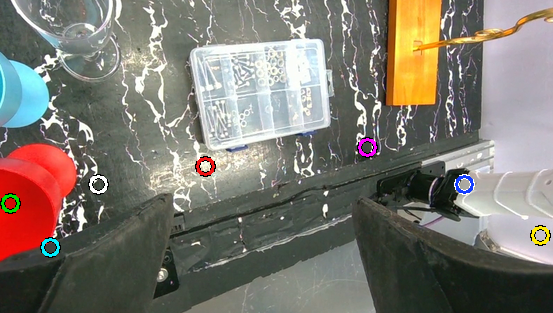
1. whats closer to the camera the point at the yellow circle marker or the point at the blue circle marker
the point at the blue circle marker
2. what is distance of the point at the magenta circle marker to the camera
59.1 cm
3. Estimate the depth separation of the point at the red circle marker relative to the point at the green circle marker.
20.1 cm
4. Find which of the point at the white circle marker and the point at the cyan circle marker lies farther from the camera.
the point at the white circle marker
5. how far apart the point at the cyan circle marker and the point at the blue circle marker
57.3 cm
